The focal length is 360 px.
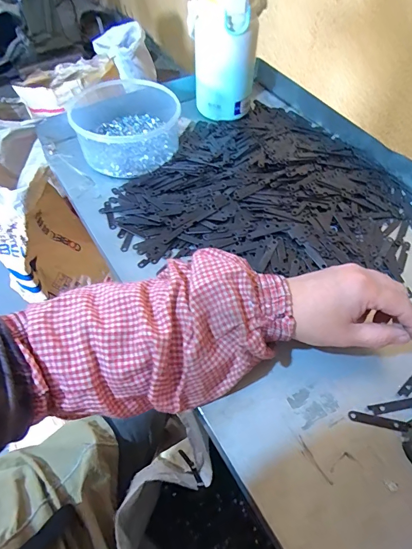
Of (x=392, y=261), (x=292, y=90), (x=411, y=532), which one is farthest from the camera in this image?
(x=292, y=90)

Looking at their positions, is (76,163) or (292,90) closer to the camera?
(76,163)

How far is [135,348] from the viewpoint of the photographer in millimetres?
290

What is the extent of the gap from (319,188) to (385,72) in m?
1.073

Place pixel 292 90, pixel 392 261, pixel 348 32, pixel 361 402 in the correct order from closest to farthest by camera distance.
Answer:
pixel 361 402 → pixel 392 261 → pixel 292 90 → pixel 348 32

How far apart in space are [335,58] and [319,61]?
0.229 ft

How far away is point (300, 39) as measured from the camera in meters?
1.437

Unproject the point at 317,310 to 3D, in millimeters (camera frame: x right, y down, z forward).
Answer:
(92, 30, 294)

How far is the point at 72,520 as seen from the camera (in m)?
0.442

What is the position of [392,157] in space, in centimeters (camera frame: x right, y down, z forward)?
(26.2, -16.4, 50.3)

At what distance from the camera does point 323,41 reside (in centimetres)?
136.6

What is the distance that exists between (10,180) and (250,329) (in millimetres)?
1111

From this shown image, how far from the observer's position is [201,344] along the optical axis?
11.14 inches

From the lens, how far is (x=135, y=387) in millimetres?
299

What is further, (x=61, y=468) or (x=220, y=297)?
(x=61, y=468)

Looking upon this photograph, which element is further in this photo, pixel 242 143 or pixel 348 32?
pixel 348 32

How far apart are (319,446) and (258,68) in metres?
0.606

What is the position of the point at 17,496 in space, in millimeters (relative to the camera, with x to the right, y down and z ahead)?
(-232, 275, 440)

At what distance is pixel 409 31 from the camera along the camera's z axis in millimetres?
1121

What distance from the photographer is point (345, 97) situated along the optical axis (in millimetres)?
1371

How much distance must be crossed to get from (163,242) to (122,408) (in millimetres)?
196

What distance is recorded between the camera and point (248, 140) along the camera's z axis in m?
0.541

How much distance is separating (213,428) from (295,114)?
0.517m
